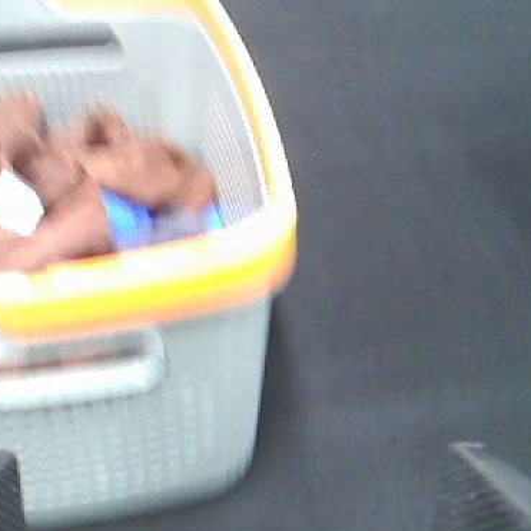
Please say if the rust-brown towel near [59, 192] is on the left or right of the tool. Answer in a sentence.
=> In this image, the rust-brown towel near [59, 192] sits on the gripper's left.
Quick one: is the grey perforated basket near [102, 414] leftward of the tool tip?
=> Yes
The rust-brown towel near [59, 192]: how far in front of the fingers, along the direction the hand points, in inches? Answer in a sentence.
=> In the pointing direction, the distance still to close between the jaws and the rust-brown towel near [59, 192] is 16.9 in.
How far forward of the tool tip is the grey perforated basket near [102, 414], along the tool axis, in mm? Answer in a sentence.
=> To be level with the grey perforated basket near [102, 414], the gripper must still advance 222 mm.
